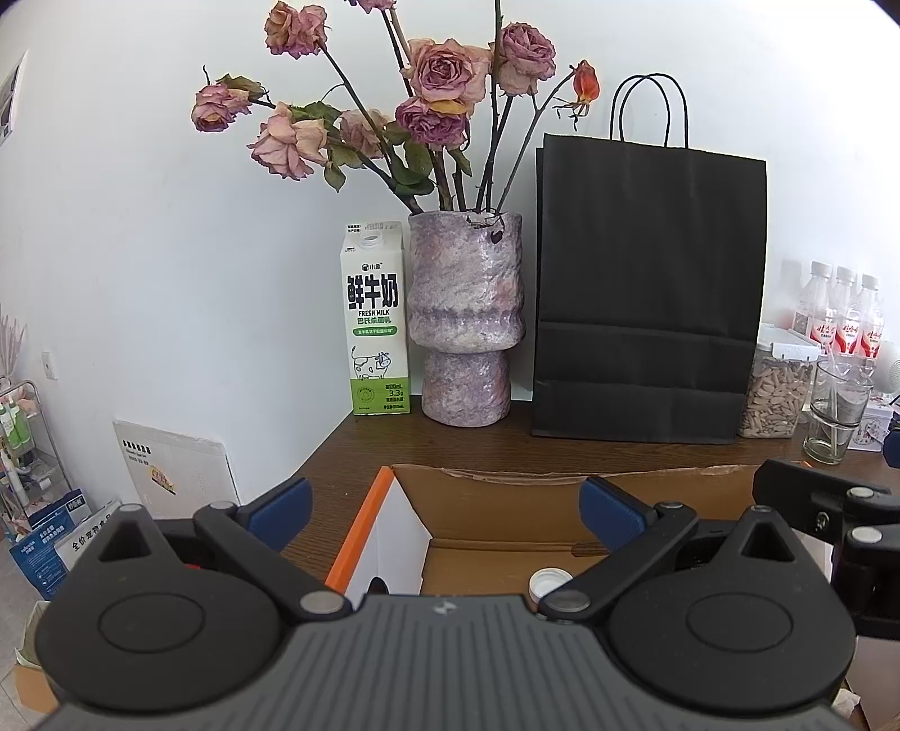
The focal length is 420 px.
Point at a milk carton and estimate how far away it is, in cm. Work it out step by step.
Pixel: (374, 319)
Edge pixels: (370, 222), (379, 414)
Span in pixels = sqrt((379 - 370)^2 + (414 - 222)^2) = 192 px
True span: about 23.7 cm
Depth = focal length * true span / span in pixels = 420 * 23.7 / 192 = 51.8 cm
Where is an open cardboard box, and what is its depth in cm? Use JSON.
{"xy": [507, 507], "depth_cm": 28.3}
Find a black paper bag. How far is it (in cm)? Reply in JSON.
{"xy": [647, 293], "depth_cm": 40.0}
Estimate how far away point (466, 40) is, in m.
0.426
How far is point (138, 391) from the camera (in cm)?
77.0
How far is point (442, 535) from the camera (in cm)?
29.7
